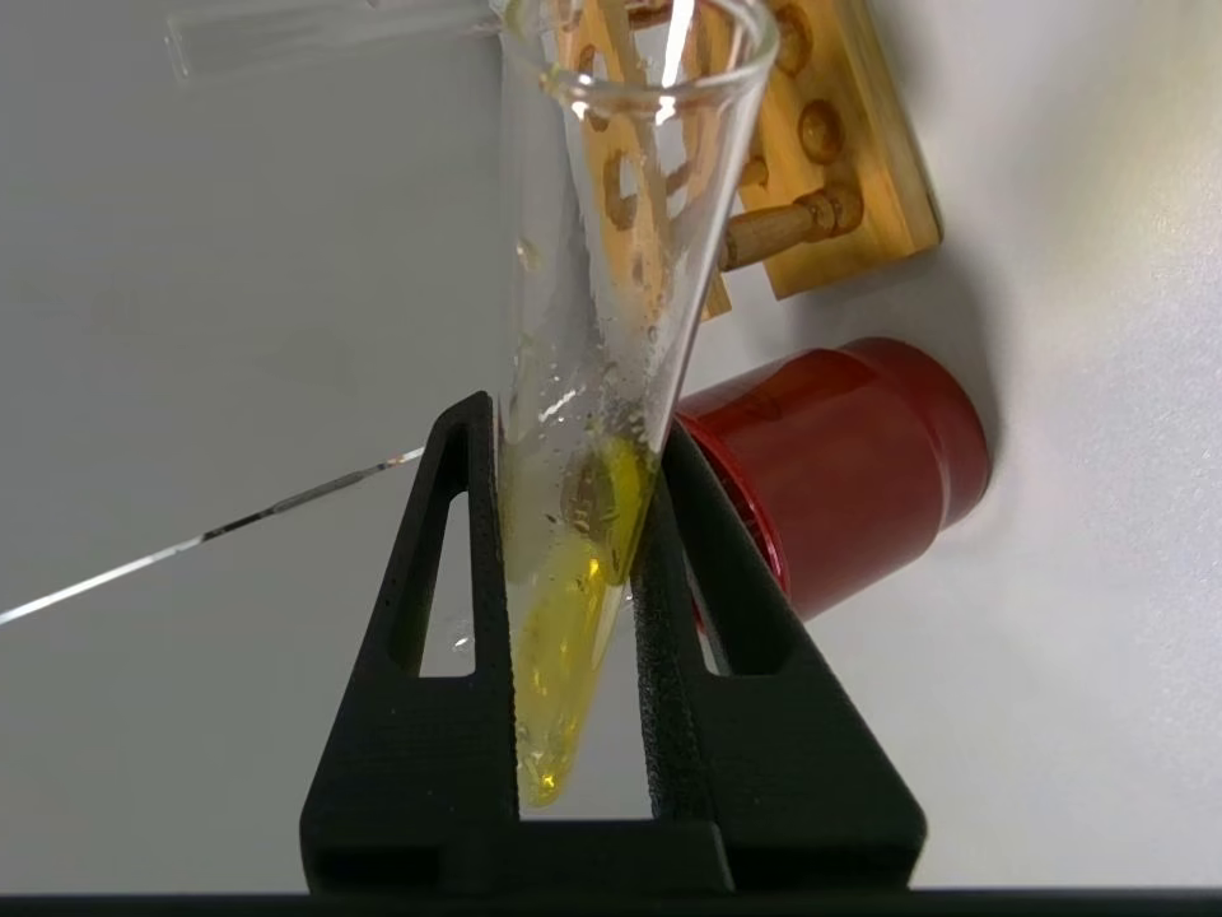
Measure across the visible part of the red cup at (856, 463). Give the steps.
Actual size ≈ 7.2 cm
Endpoints: (792, 357), (913, 558)
Size in the image = √((913 - 792)² + (558 - 357)²) = 235 px
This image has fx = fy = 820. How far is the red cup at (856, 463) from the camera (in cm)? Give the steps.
Distance from the camera = focal length · actual size / size in the image = 820 · 7.2 / 235 = 25.1 cm
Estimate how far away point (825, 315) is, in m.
0.298
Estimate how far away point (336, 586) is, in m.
0.412
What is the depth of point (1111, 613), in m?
0.238
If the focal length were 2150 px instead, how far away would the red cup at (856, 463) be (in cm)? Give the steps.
Distance from the camera = focal length · actual size / size in the image = 2150 · 7.2 / 235 = 65.9 cm
